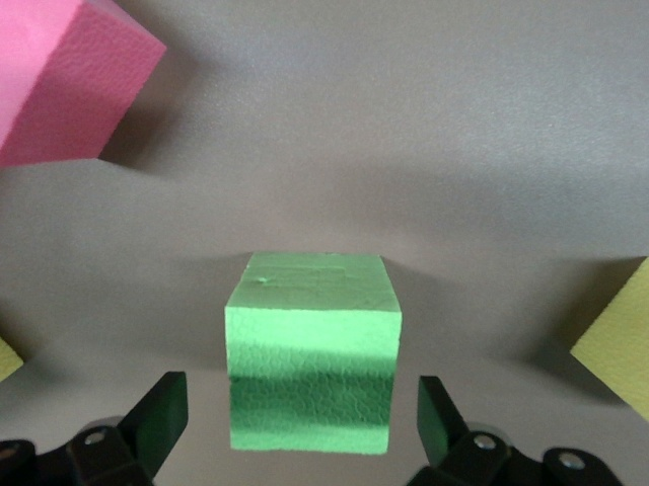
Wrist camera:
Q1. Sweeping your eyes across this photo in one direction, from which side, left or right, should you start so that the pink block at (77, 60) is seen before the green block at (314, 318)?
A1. left

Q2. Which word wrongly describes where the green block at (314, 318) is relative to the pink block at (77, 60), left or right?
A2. left

